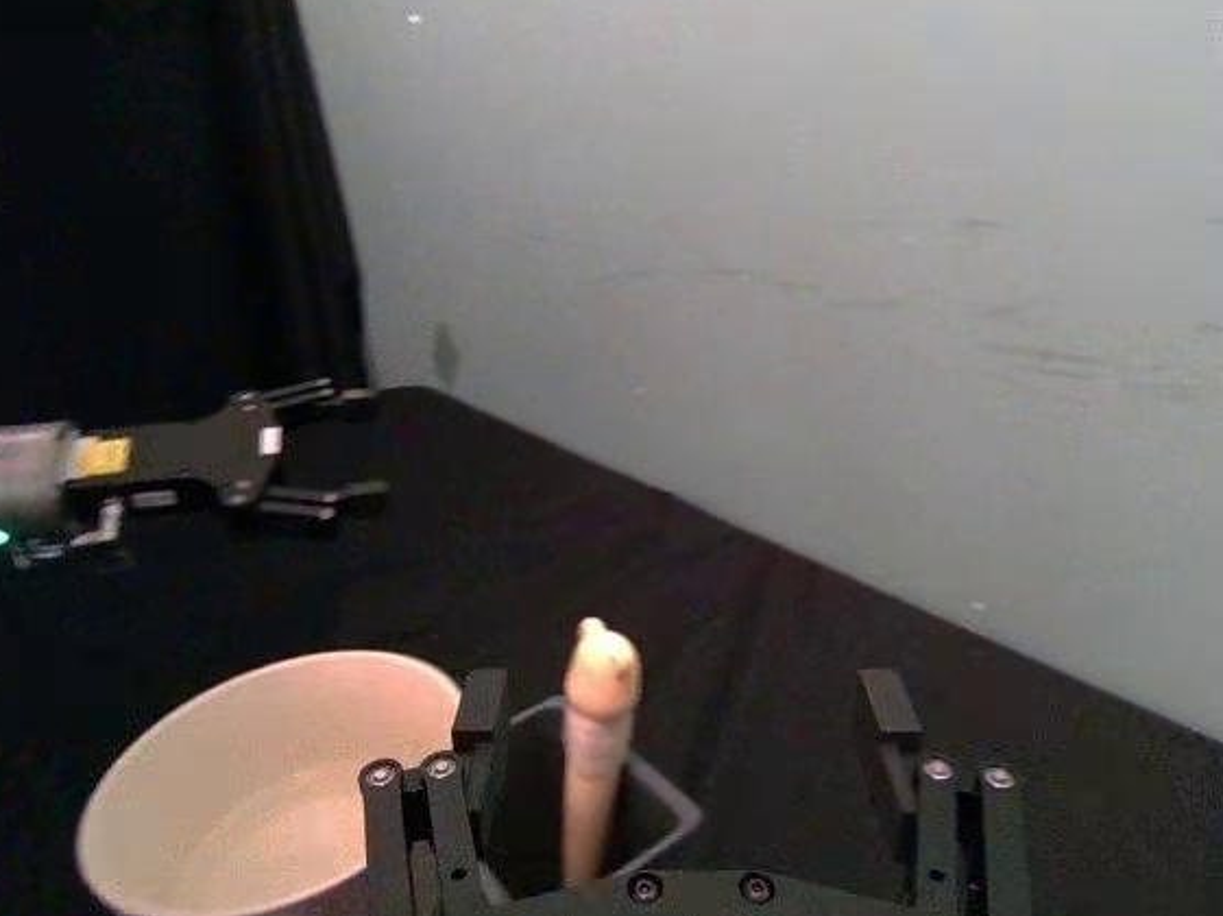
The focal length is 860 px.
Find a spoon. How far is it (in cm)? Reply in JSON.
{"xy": [598, 742], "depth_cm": 21.2}
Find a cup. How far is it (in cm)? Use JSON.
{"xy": [245, 821], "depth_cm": 34.2}
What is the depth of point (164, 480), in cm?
41.4
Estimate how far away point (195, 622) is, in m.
0.542
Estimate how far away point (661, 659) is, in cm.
47.1
